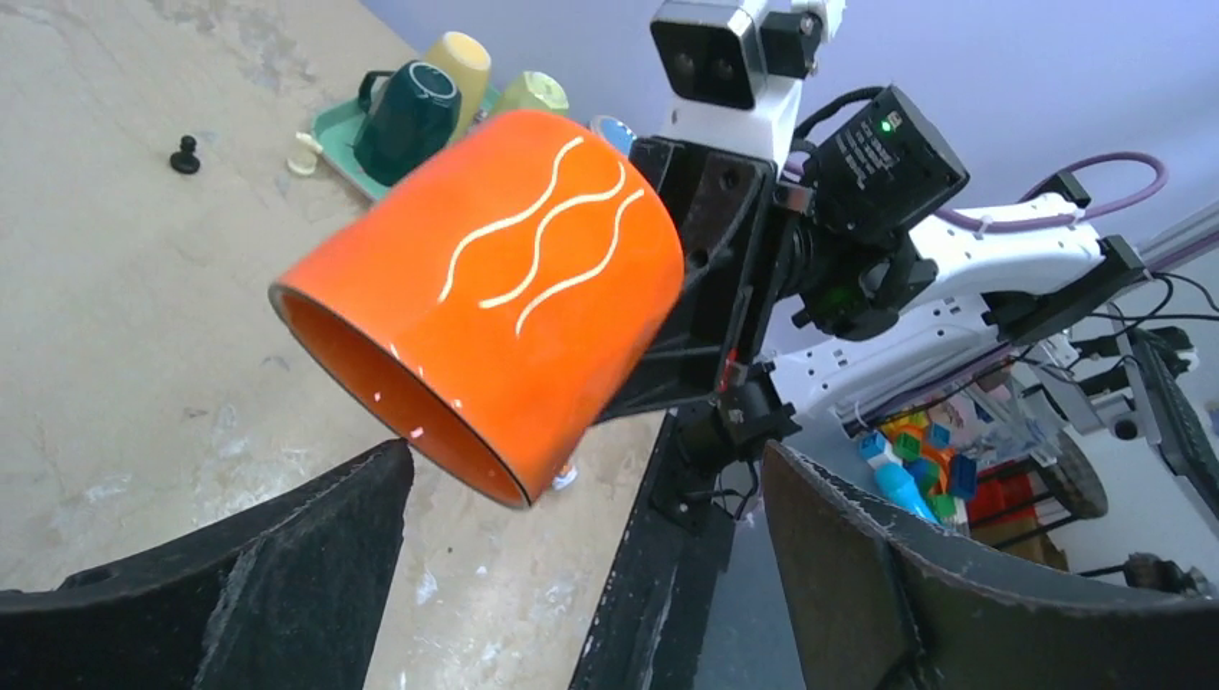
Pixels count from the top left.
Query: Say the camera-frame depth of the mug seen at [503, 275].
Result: Roughly 13.8 cm.
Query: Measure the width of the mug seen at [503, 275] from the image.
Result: Roughly 10.1 cm.
